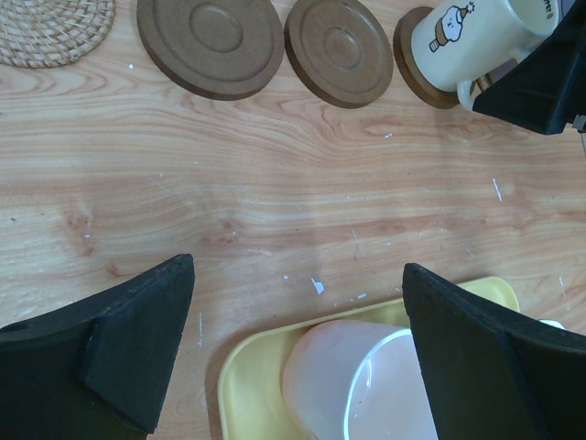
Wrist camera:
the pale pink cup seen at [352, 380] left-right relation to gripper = Right.
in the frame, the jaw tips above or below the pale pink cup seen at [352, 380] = Above.
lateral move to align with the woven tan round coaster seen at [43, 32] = Left by 6 in.
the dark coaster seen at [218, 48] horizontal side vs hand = Left.
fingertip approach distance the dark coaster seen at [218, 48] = 7 in.
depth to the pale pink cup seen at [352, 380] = 7 in.
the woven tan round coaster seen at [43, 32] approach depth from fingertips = 6 in.
